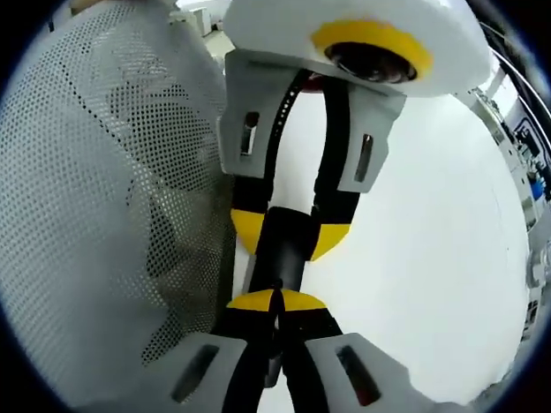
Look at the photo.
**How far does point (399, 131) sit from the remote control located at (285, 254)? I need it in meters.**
0.277 meters.

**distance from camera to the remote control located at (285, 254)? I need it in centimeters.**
14.1 centimeters.

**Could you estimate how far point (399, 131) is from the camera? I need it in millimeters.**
241 millimeters.

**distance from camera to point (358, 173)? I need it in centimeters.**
9.6 centimeters.

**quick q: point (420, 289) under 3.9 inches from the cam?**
No.

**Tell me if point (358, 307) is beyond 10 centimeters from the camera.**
Yes.

